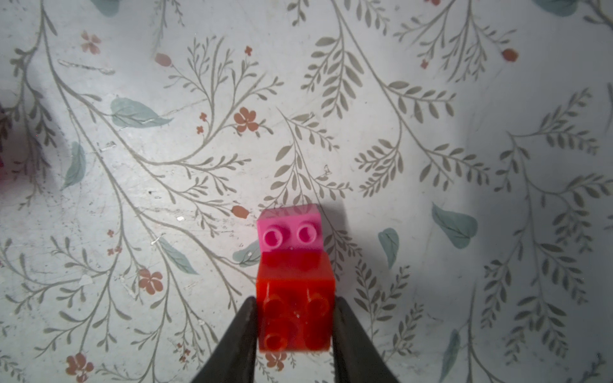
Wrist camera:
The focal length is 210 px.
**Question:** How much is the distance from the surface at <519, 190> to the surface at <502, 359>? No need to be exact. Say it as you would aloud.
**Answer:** ten centimetres

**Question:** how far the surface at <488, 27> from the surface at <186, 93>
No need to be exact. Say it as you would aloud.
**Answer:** sixteen centimetres

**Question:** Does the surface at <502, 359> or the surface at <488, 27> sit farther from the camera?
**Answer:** the surface at <502, 359>

